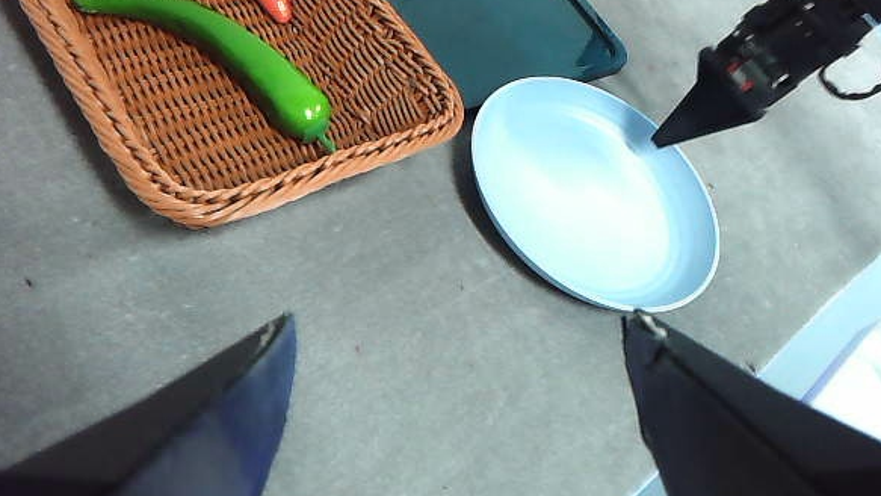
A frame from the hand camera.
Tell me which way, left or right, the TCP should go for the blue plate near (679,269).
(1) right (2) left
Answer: 1
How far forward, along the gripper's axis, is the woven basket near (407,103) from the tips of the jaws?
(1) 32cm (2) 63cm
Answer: 1
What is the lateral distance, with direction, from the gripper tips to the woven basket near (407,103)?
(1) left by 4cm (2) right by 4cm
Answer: 1
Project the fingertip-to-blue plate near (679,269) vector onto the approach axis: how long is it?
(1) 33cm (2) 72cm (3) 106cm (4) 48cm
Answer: 1
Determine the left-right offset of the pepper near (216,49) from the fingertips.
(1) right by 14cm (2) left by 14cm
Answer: 2
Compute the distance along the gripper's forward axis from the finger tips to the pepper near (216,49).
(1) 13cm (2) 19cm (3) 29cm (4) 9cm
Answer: 3
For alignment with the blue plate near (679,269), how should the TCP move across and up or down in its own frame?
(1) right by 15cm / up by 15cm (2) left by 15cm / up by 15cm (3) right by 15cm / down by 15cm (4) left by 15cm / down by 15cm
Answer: 3
